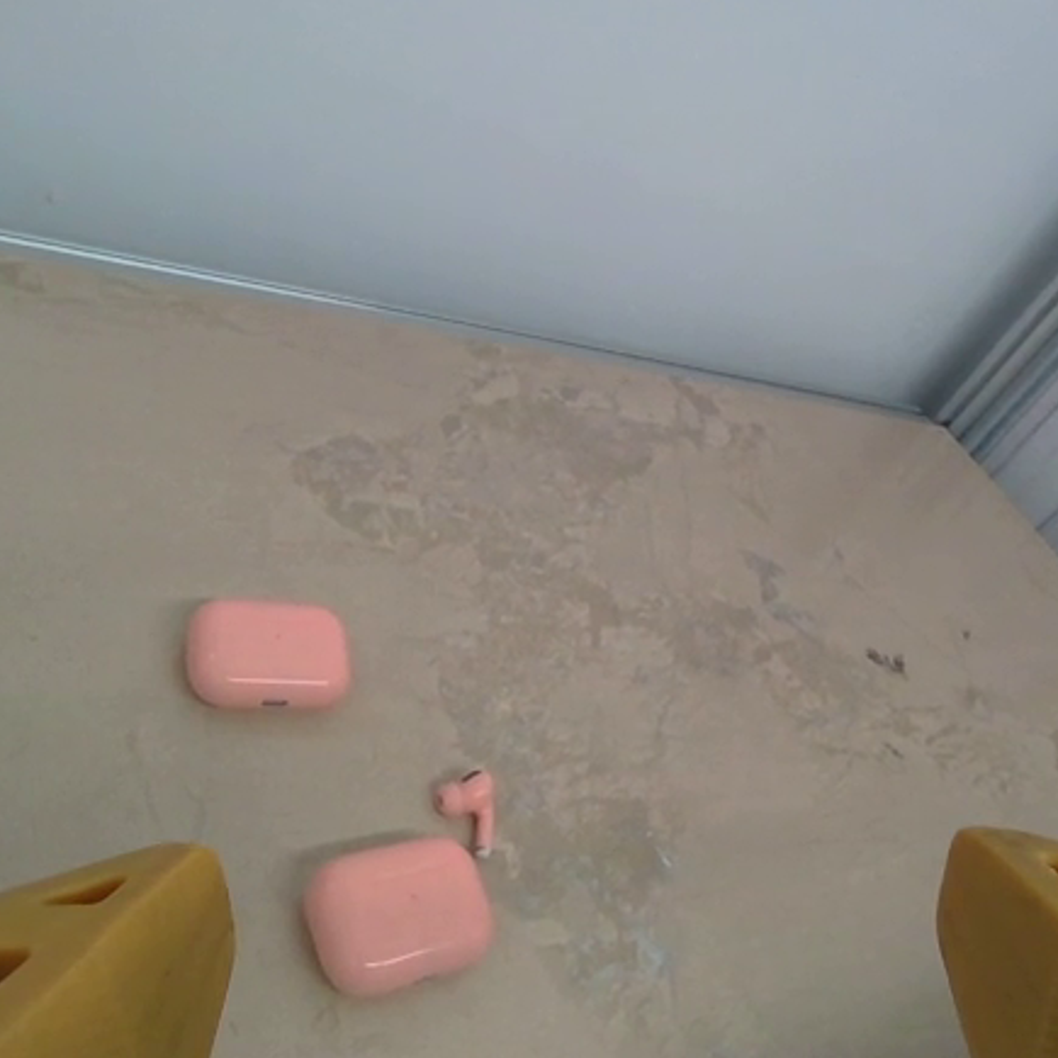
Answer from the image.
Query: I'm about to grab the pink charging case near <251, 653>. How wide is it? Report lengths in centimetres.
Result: 4.0 cm
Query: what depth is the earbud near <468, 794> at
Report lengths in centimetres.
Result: 35.7 cm
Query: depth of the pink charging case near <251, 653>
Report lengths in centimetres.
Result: 34.8 cm
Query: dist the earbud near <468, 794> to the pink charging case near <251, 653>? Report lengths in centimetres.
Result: 9.6 cm
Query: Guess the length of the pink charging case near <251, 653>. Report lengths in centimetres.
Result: 5.8 cm
